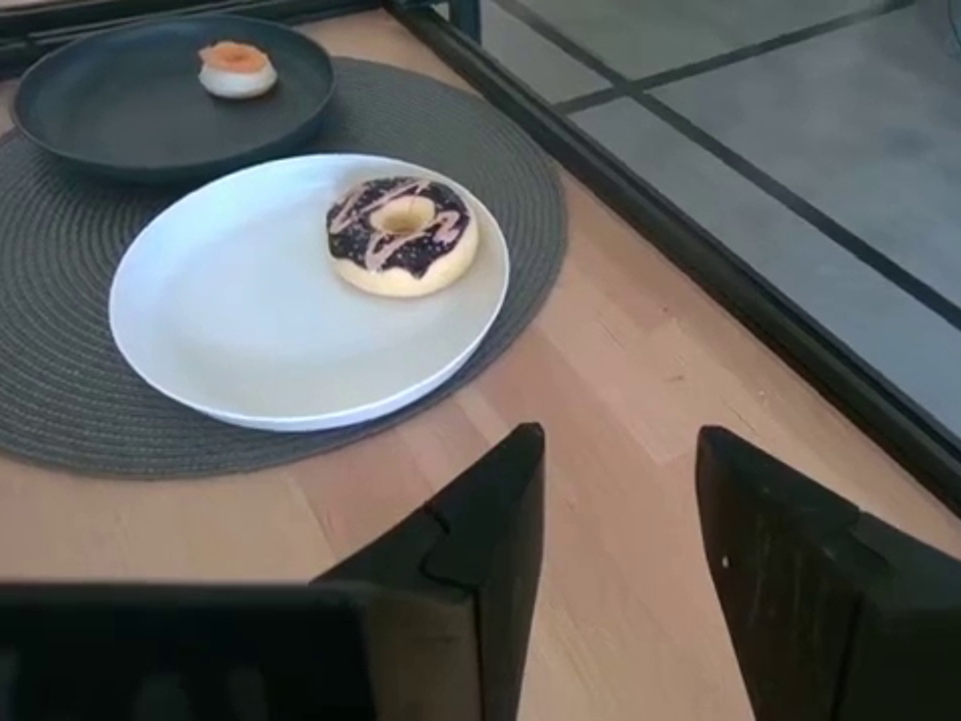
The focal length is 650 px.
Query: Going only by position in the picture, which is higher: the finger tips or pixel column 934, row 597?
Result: the finger tips
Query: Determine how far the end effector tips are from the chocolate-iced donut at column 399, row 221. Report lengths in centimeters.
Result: 28.1 centimeters
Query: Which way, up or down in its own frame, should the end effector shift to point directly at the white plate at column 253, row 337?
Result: down
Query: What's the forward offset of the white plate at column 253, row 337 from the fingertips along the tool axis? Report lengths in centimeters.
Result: 21.1 centimeters
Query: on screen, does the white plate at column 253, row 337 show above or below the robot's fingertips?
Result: above
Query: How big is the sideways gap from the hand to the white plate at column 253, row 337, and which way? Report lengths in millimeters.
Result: 168 millimeters left
